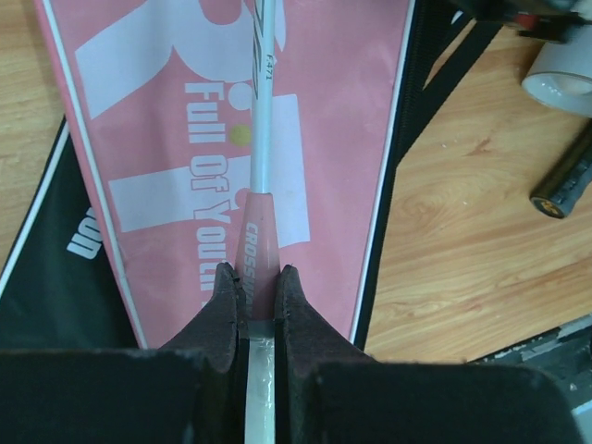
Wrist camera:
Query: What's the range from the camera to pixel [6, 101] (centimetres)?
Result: About 19 centimetres
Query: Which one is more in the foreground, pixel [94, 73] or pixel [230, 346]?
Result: Pixel [230, 346]
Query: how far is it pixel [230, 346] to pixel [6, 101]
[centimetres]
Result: About 19 centimetres
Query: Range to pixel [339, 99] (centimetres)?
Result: About 22 centimetres
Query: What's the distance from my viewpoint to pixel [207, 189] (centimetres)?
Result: About 21 centimetres
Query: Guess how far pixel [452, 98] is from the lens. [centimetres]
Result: About 30 centimetres
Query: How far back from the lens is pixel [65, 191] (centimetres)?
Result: About 20 centimetres
